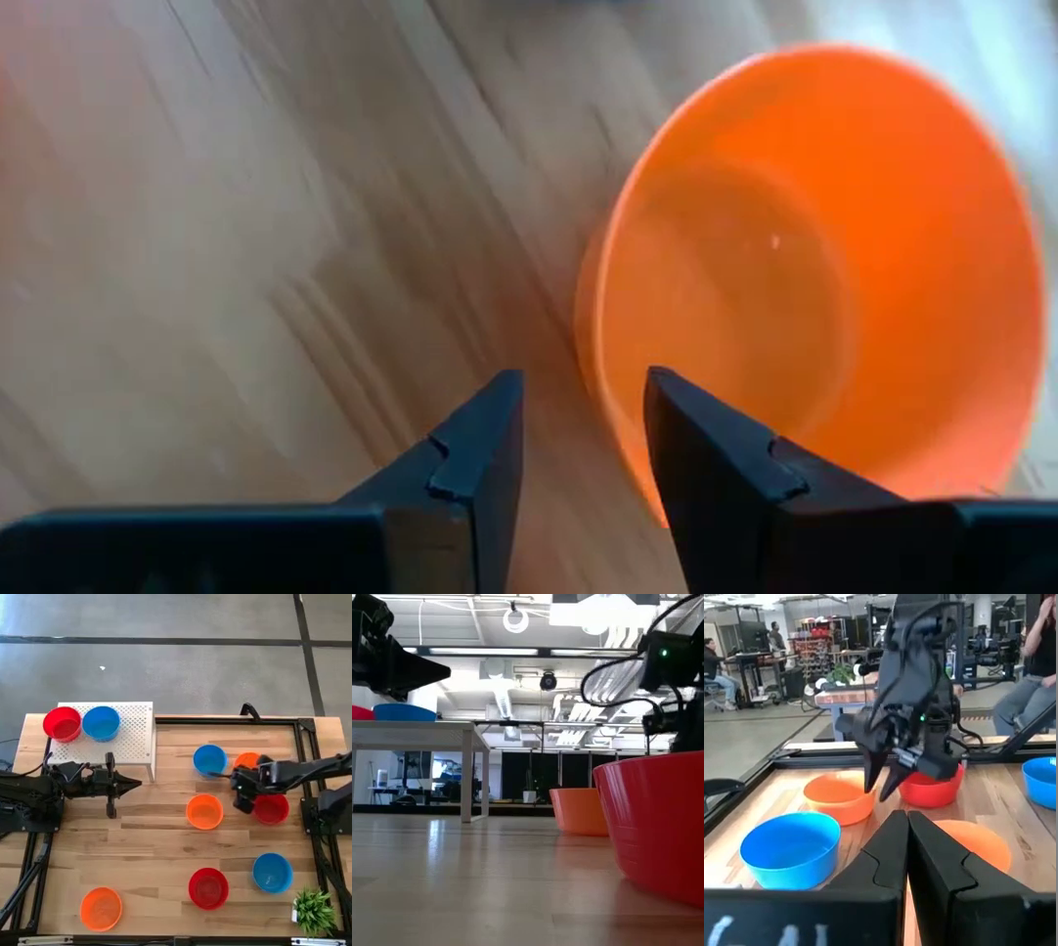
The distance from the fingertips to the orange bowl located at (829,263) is 9.9 cm.
